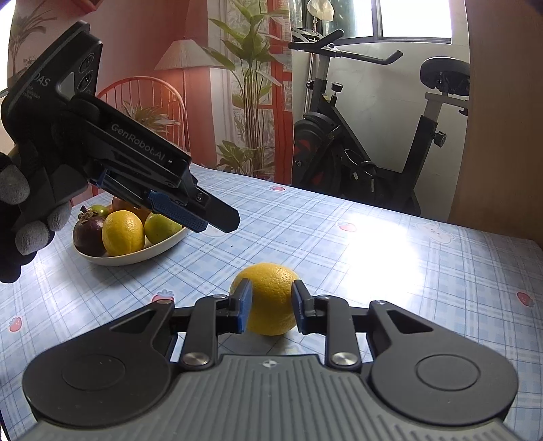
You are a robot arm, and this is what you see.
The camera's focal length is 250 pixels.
Could you work out the distance between the spot at 132,222 and the spot at 213,62 in cm? Reply in plain English.
=> Somewhere around 87.1 cm.
Say the depth of the spot at 447,355. In cm, please. Reply in plain English.
=> About 4.8 cm.
Relative to the camera, is the spot at 372,138 nearer than the spot at 133,220?
=> No.
What's the spatial distance between the spot at 312,83 and the spot at 70,280 in cm? Reply in plain English.
=> Looks like 121.7 cm.
In this picture, how far from the camera is the spot at 132,222 in cm? Reply in plain English.
=> 26.4 cm, roughly.
